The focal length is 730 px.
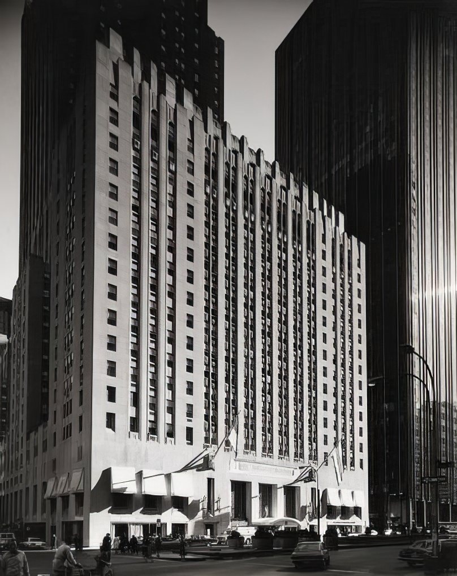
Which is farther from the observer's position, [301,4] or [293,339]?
[293,339]

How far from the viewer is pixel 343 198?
35.2 meters

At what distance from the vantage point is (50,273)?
86.7 feet

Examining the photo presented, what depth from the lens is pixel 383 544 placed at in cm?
2589

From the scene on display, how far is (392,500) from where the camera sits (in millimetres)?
38188

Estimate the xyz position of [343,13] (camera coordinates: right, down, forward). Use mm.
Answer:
(4240, -10164, 27047)

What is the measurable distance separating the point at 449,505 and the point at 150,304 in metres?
20.8

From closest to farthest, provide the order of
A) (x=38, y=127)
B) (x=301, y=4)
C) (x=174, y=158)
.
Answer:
(x=301, y=4) → (x=38, y=127) → (x=174, y=158)

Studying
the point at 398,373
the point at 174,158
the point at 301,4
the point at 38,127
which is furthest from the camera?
the point at 398,373

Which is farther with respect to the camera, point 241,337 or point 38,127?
point 241,337

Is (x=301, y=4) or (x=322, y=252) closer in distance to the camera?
(x=301, y=4)

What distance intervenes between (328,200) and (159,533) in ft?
57.5

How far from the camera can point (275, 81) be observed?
25.0 meters

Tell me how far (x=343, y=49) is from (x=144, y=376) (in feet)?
49.6

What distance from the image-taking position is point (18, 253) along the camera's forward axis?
23719 millimetres

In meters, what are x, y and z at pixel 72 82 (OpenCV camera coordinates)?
(-5.91, -7.79, 27.59)

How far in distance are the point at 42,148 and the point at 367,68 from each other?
13.3 m

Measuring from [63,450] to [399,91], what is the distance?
1924cm

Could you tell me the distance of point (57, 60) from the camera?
27.4 meters

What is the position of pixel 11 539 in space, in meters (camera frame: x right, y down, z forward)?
(-4.14, 4.80, 13.93)

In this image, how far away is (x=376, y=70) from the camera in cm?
2917

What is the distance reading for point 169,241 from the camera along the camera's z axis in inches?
1235

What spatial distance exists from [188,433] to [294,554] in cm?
1001
